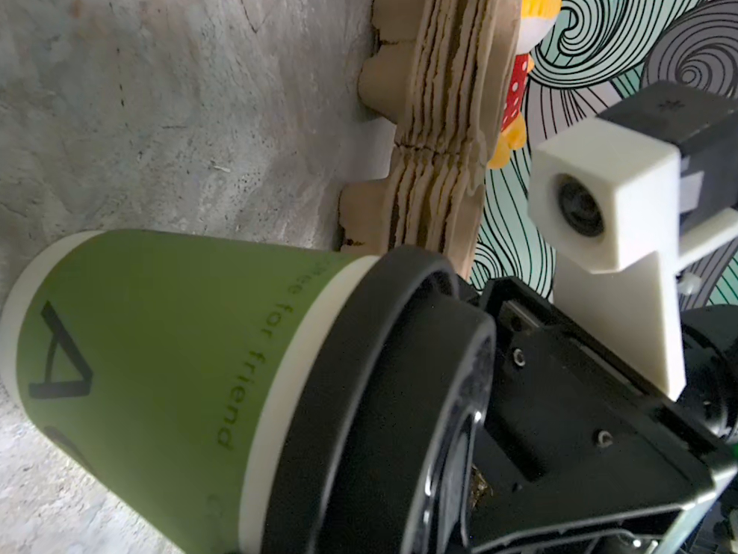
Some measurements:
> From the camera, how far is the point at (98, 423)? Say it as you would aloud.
Eleven centimetres.
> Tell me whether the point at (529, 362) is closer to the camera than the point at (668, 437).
No.
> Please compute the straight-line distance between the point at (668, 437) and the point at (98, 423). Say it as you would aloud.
Fifteen centimetres.
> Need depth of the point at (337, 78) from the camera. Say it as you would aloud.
Twenty-nine centimetres.
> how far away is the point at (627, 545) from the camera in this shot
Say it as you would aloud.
Fifteen centimetres.
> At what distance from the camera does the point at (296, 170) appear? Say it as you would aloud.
Twenty-seven centimetres.
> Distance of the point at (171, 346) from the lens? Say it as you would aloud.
Ten centimetres.
